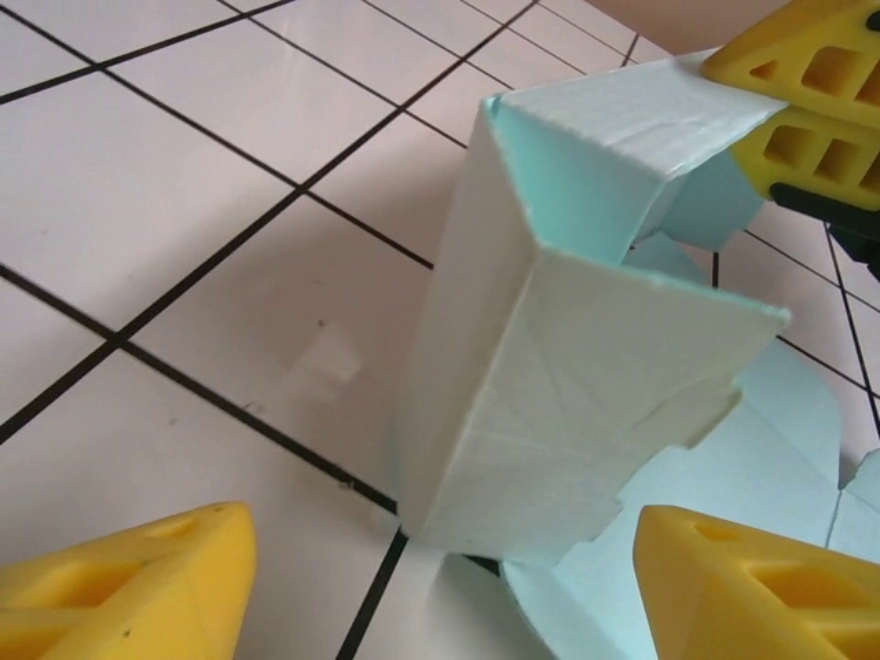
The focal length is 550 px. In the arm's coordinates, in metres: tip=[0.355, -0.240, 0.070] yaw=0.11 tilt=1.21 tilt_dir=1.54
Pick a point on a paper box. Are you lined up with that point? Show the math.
Paper box: pixel (578, 373)
Going straight down, the gripper lands at: (359, 618)
Error right in the image ≈ 0.016 m
Error up in the image ≈ 0.021 m
Image right, in the arm's axes = (cos(yaw), sin(yaw)) = (cos(0.11), sin(0.11)) = (0.994, 0.110)
Image up, in the arm's axes = (-sin(yaw), cos(yaw)) = (-0.110, 0.994)
Move = error right * image right + error up * image up = 0.016 * (0.994, 0.110) + 0.021 * (-0.110, 0.994) = (0.014, 0.023) m
Target = tip + move = (0.355, -0.240) + (0.014, 0.023) = (0.369, -0.217) m
Distance to move = sqrt(0.014^2 + 0.023^2) = 0.027 m
Lined up (within 0.02 m)? 0.027 >= 0.02, so no
